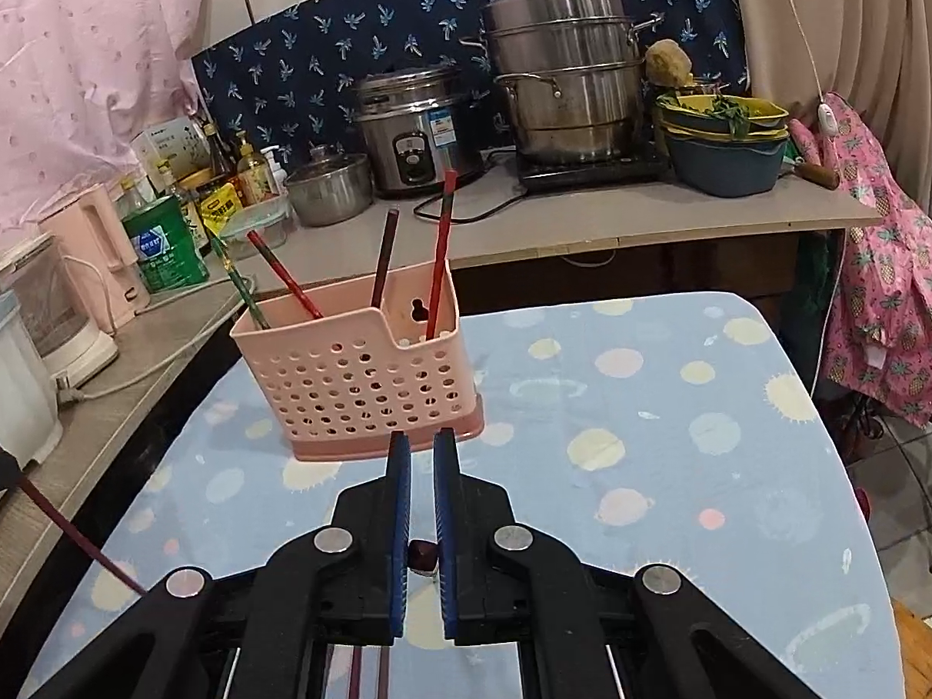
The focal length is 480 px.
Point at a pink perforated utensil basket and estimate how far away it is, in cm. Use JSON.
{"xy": [354, 376], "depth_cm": 38.2}
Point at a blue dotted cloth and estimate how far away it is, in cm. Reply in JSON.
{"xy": [657, 428], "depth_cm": 35.7}
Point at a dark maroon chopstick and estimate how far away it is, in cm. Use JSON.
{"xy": [388, 247], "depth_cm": 33.0}
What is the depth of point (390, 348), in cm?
36.8
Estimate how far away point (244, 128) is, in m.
1.22
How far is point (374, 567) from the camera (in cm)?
7.4
